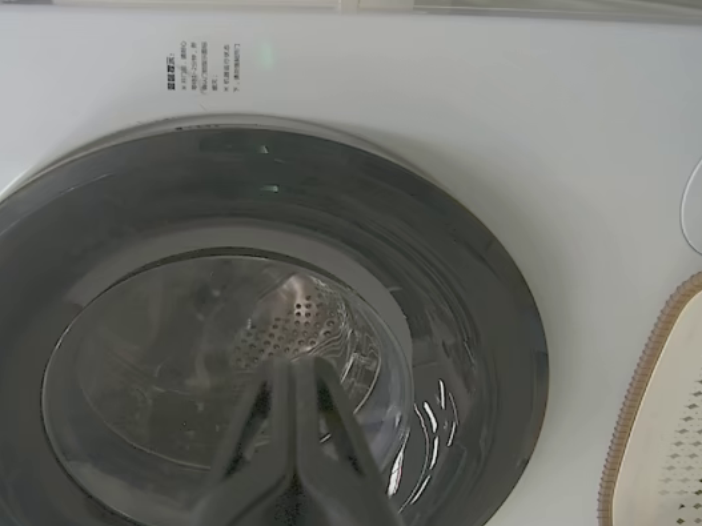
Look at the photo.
The spot at pixel (261,320): more than 30 centimetres from the lens or not? (Y/N) -> Y
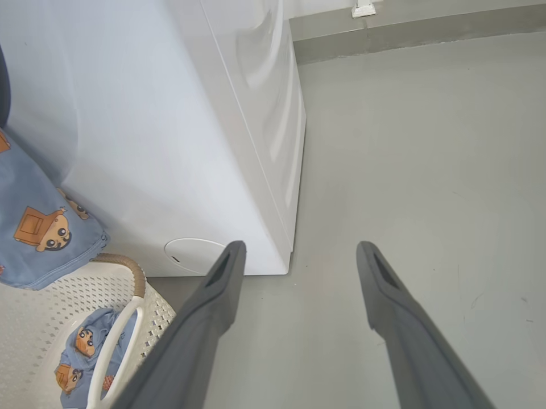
The spot at pixel (196,166): more than 50 centimetres from the lens or not? (Y/N) -> N
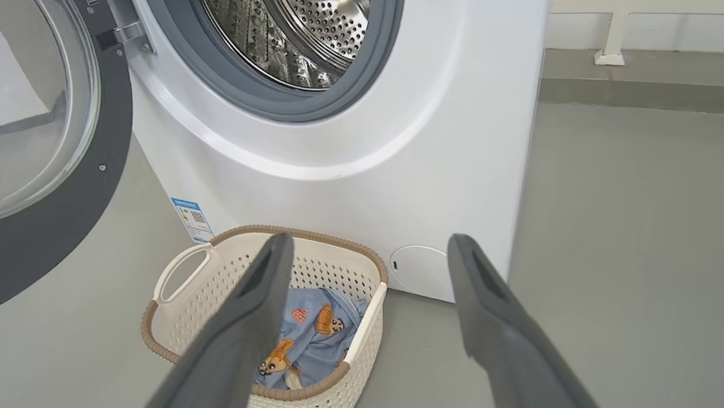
The spot at pixel (300,341): more than 90 centimetres from the lens or not? (Y/N) -> N
